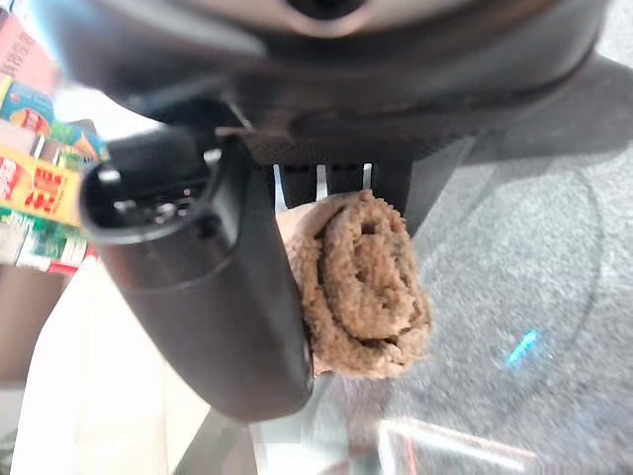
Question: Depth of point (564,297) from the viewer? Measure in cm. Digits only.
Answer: 39.4

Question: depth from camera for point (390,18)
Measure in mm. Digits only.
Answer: 40

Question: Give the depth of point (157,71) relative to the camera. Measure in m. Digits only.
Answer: 0.047

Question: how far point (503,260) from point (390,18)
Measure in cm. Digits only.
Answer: 49.2

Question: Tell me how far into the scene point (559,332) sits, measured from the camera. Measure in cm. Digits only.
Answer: 38.8

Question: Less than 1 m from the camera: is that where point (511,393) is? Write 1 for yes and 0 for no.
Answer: 1

